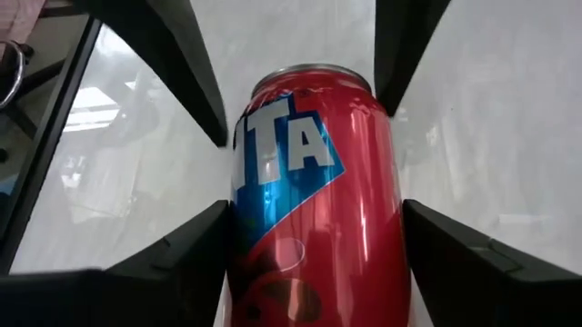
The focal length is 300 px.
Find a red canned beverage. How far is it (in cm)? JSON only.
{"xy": [318, 268], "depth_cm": 7.6}
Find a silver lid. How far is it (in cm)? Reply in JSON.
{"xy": [294, 69], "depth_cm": 10.3}
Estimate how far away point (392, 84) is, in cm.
10.8
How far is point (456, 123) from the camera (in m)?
0.142
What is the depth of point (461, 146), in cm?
13.8
